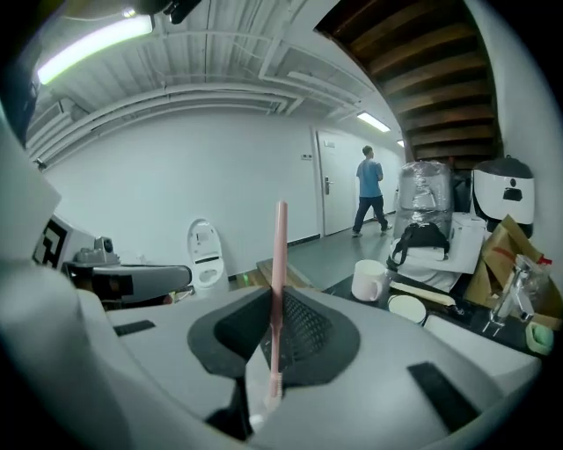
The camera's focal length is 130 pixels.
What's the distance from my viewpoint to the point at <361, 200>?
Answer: Roughly 221.7 cm from the viewpoint.
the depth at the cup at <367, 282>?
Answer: That's 28.7 cm.
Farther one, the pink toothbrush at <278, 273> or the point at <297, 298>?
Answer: The pink toothbrush at <278, 273> lies farther out.
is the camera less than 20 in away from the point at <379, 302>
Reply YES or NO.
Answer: YES
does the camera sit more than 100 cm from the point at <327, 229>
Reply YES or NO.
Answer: YES
